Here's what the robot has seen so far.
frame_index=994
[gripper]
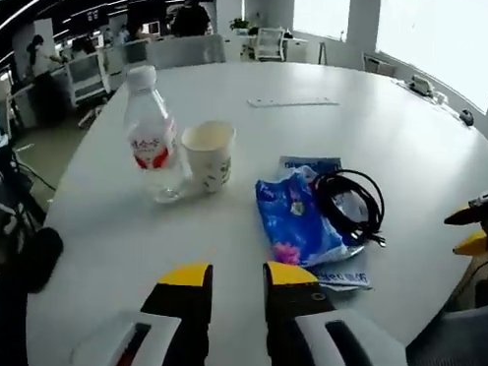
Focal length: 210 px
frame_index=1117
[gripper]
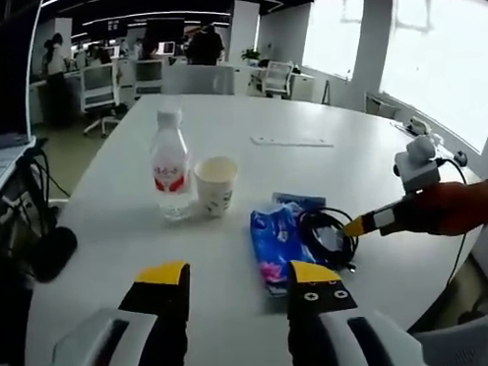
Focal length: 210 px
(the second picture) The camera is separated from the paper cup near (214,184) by 28.9 centimeters.
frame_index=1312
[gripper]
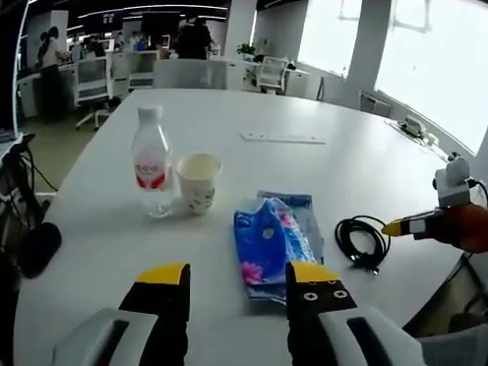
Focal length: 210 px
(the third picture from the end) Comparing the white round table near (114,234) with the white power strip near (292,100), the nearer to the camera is the white round table.
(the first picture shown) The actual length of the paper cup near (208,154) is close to 9.3 centimeters.
